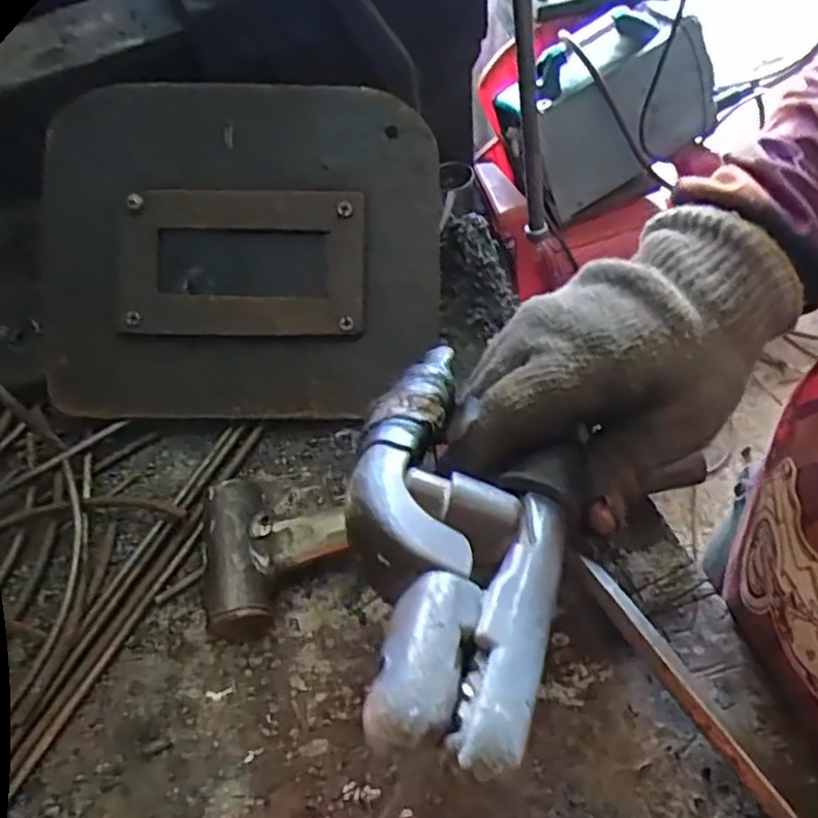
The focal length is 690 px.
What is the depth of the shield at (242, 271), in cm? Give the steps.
Endpoints: (43, 251), (438, 251)
Real span ≈ 23.0 cm
Span in the image = 438 − 43 = 395 px
Depth = focal length × real span ÷ span in the image = 690 × 23.0 ÷ 395 = 40.2 cm
